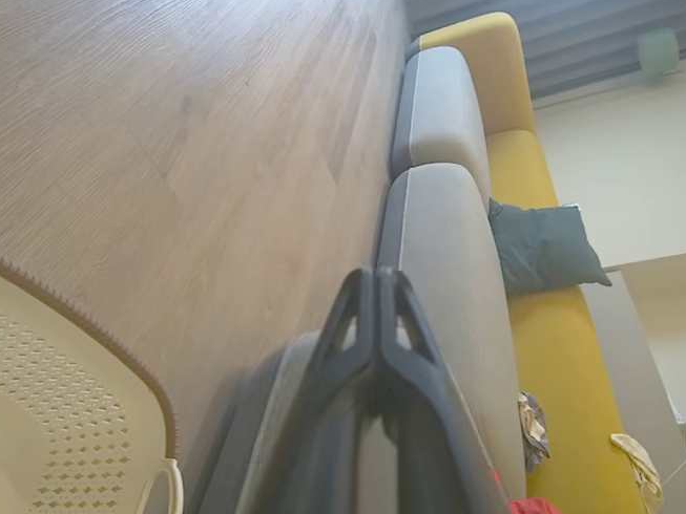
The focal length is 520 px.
The distance between the lens and the point at (647, 102) is 2.90 metres.
In this photo, of the point at (359, 256) and the point at (115, 296), the more distant one is the point at (359, 256).
Of the point at (157, 195) and the point at (390, 28), the one with the larger depth is the point at (390, 28).
In the depth comparison of the point at (616, 506) and the point at (94, 15), the closer one is the point at (94, 15).
Taking depth into account, the point at (616, 506) and the point at (115, 296) are 1.37 metres apart.
